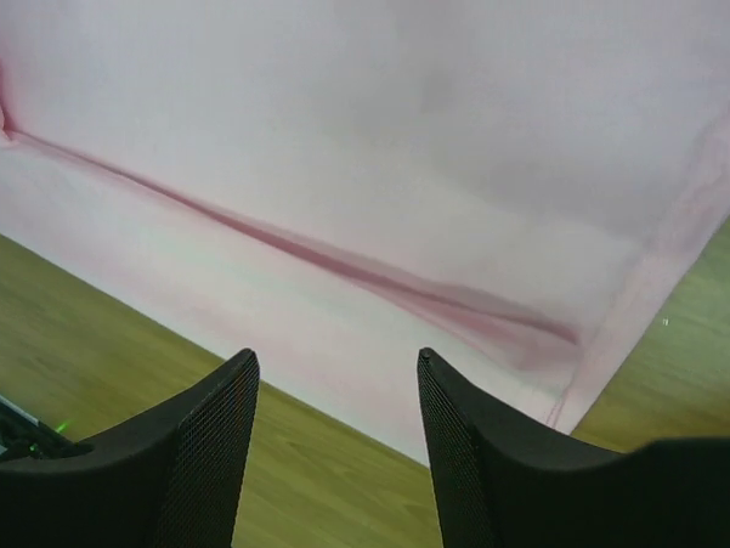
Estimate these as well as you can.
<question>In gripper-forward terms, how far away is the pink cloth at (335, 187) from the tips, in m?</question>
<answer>0.111</answer>
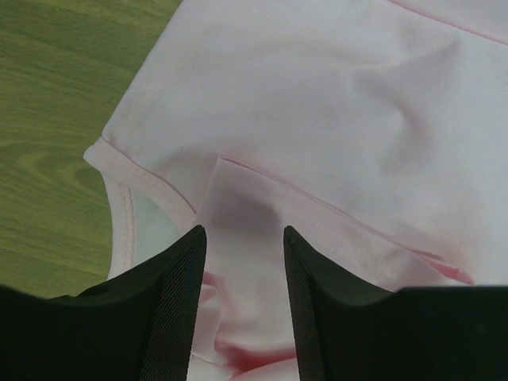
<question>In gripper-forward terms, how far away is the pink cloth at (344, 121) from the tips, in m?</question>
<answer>0.045</answer>
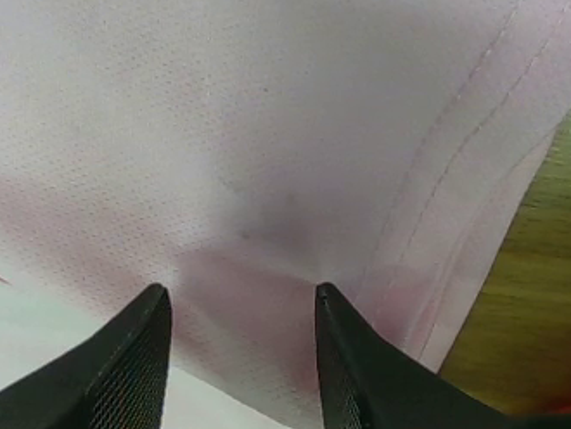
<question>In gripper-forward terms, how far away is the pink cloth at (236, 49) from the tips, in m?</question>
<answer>0.033</answer>
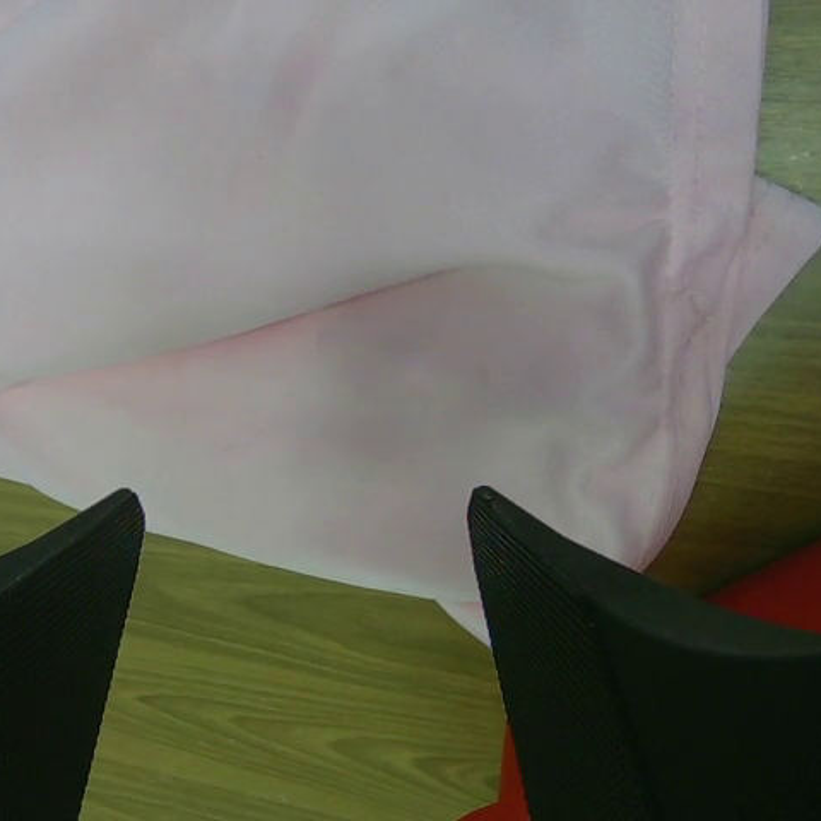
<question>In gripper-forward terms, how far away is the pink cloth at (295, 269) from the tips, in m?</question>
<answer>0.093</answer>
